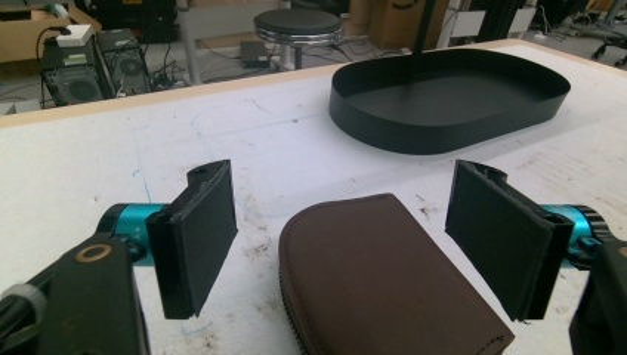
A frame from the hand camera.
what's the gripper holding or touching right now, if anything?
Nothing, the fingers are open and don't appear to be gripping anything.
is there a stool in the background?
Yes, there's a round stool with a dark seat behind the table.
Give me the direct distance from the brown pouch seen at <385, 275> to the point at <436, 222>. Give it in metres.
0.087
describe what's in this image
A gripper's two black-padded fingers are open over a white, marked-up tabletop with a brown zippered case and a black oval tray, and there's a cluttered room behind.
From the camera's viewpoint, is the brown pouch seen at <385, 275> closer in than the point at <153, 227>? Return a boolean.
False
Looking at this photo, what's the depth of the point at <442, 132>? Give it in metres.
0.274
